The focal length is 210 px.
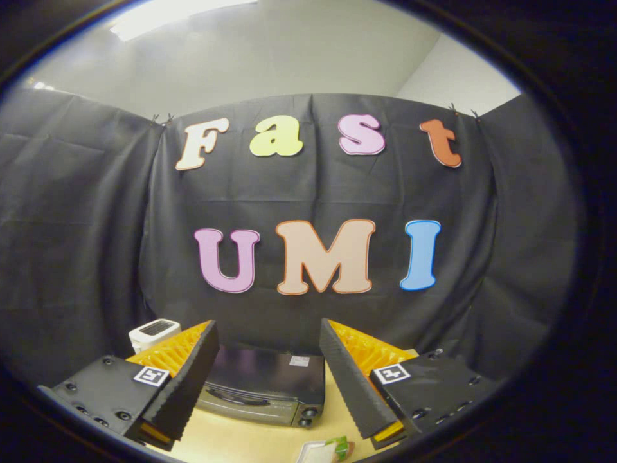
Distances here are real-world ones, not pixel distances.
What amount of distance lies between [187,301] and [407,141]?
1296 mm

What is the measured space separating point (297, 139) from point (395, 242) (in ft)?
1.998

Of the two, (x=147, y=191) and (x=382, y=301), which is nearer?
(x=382, y=301)

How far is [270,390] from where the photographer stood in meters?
0.328

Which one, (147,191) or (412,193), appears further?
(147,191)

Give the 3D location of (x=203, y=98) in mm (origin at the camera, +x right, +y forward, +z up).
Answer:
(-586, 915, 950)

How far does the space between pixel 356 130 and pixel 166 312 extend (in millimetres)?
1360

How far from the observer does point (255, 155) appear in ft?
2.713

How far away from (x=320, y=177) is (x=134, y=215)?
0.941 m

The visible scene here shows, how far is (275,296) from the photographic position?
78.5 centimetres

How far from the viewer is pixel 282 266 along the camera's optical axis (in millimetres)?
785

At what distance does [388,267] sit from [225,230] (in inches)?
26.32

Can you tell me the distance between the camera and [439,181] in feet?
2.412

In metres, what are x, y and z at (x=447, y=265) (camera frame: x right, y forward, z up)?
(0.583, 0.721, -0.147)

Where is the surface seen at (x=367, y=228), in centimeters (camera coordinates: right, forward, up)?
(21.6, 75.2, 1.3)

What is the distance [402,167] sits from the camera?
2.473ft

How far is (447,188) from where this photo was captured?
0.730m

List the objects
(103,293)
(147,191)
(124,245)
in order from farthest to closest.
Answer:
(147,191), (124,245), (103,293)

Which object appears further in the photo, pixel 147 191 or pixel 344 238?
pixel 147 191

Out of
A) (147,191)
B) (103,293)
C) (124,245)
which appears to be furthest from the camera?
(147,191)

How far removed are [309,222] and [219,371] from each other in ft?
2.052

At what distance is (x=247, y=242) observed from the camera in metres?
0.794

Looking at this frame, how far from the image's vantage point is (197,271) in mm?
829
